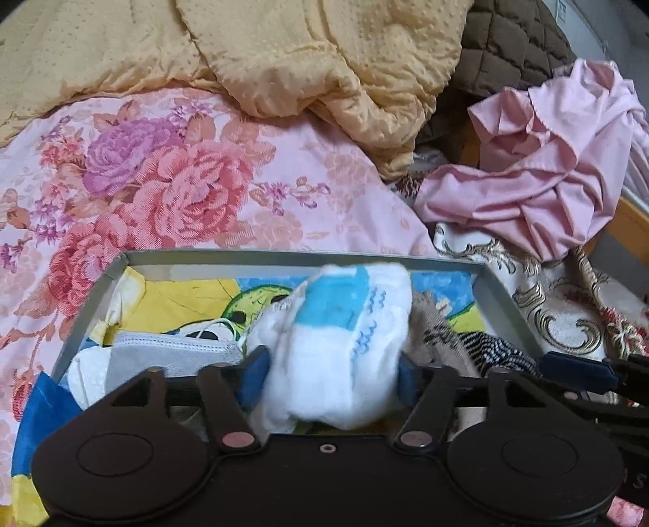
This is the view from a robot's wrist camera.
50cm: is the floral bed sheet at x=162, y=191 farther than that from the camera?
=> nope
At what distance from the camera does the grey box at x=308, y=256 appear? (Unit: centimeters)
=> Maybe 26.5cm.
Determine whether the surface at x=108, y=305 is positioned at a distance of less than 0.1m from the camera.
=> nope
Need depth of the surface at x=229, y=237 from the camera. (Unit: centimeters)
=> Its depth is about 30.9cm.
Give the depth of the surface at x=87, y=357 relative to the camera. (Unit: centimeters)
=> It's roughly 14.4cm from the lens.
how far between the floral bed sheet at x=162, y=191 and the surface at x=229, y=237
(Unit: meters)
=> Somewhere around 0.105m.
